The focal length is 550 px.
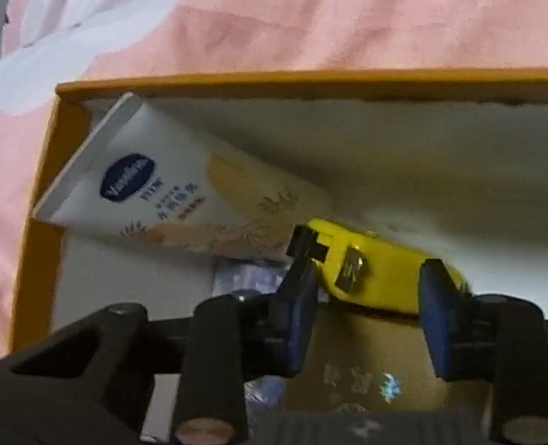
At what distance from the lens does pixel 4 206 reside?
231mm

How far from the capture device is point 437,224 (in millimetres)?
202

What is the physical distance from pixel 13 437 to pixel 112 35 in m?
0.222

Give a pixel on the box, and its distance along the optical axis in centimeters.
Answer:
(498, 79), 8.1 centimeters

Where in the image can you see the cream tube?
(172,194)

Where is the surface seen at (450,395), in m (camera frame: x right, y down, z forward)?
(0.048, 0.050, 0.147)

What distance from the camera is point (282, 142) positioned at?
0.543 feet

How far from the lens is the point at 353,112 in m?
0.120

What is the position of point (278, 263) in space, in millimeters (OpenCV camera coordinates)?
(1, 17, 229)

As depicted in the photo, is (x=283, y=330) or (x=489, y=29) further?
(x=489, y=29)

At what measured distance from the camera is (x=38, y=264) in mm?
175

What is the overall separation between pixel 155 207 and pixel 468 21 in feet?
0.426

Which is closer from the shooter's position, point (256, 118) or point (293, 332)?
point (293, 332)

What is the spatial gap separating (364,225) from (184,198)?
0.248 ft

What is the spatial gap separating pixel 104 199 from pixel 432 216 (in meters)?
0.118

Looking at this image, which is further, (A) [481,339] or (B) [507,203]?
(B) [507,203]

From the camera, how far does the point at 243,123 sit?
0.151 metres

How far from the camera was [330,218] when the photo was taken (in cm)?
22.7

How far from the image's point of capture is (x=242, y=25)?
0.774 ft
